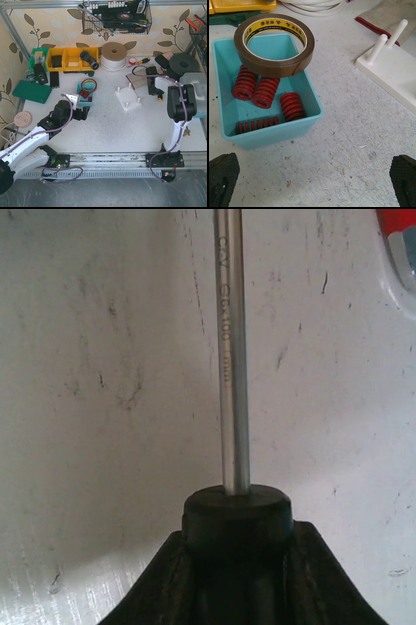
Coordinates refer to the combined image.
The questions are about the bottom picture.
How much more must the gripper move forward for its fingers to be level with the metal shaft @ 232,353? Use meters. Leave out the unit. 0.009
